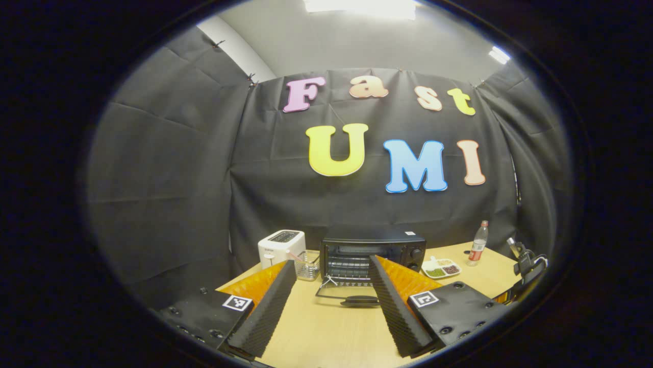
1. From where the camera is, is the point at (217,162) the more distant one compared to the point at (299,270)? Yes or no?
Yes.
2. Depth to the point at (427,255), please. Reply in plain English.
It's about 63.5 centimetres away.
3. Less than 79 centimetres from the camera: is that where the point at (295,98) is? Yes or no?
No.
